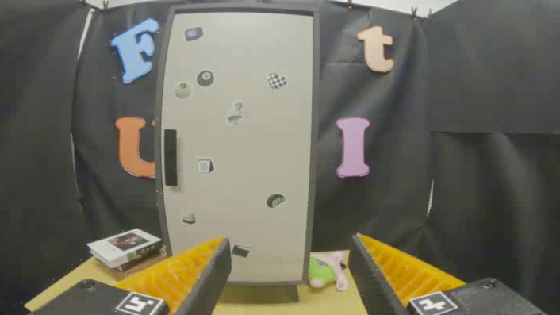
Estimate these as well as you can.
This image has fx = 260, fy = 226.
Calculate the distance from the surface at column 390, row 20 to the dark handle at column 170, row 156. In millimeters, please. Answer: Approx. 1287 mm.
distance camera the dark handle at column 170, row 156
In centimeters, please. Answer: Approx. 57.9 cm.
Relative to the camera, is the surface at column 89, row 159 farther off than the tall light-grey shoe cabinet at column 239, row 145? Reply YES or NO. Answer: YES.
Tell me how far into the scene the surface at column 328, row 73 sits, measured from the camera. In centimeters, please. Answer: Approx. 111.0 cm.
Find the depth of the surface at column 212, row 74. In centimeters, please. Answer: Approx. 56.5 cm.
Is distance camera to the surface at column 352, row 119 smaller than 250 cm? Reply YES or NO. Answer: YES.
